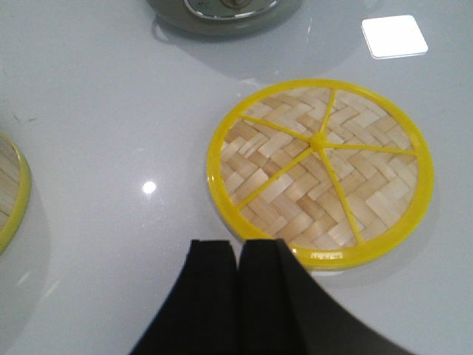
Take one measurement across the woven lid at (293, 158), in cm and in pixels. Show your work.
Physical size ≈ 21.5 cm
Opposite edges: (219, 126), (422, 215)
Size in pixels = √((422 - 219)² + (215 - 126)²) = 222 px
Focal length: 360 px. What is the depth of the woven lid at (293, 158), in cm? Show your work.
Depth = focal length · physical size / size in pixels = 360 · 21.5 / 222 = 34.9 cm
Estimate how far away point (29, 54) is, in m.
0.511
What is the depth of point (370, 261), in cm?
31.9
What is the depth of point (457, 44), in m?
0.463
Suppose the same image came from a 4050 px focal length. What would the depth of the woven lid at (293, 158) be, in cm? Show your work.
Depth = focal length · physical size / size in pixels = 4050 · 21.5 / 222 = 392.2 cm
